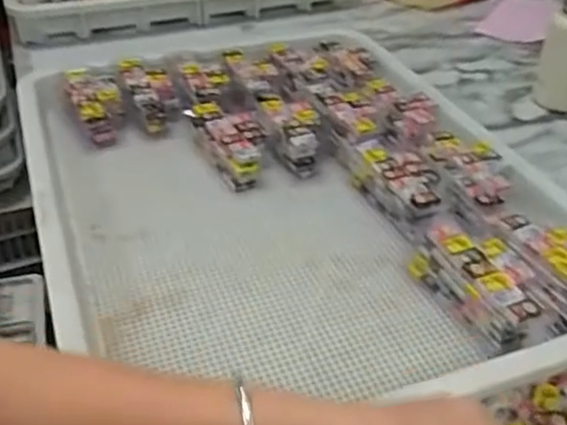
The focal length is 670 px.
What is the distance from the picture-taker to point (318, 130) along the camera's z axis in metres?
0.742

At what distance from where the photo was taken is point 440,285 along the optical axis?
586 mm

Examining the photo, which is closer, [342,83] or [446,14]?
[342,83]

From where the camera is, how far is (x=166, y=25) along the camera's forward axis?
3.676ft

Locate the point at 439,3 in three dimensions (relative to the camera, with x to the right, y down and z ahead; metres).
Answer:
(0.297, -0.397, 1.267)

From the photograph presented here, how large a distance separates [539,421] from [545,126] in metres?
0.500

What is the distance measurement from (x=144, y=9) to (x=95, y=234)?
549 millimetres

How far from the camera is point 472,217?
0.646 m

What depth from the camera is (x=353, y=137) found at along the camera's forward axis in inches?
29.01

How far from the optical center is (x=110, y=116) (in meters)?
0.761

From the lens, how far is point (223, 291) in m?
0.610

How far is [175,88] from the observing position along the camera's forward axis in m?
0.837

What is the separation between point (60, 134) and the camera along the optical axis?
0.811 m

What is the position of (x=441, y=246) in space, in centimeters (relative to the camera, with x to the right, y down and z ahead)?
(13.7, 2.9, 58.2)

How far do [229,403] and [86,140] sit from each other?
0.520m

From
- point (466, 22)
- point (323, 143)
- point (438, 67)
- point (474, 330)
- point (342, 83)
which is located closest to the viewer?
point (474, 330)

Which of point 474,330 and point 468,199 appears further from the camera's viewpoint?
point 468,199

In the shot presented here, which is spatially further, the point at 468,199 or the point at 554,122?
the point at 554,122

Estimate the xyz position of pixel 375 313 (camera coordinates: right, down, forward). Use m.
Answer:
(0.082, 0.089, 0.596)

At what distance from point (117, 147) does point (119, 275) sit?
21.3cm

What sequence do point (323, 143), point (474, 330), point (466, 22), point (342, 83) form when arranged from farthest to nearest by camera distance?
point (466, 22) > point (342, 83) > point (323, 143) > point (474, 330)

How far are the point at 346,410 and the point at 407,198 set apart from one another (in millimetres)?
331

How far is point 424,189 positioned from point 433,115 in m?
0.160
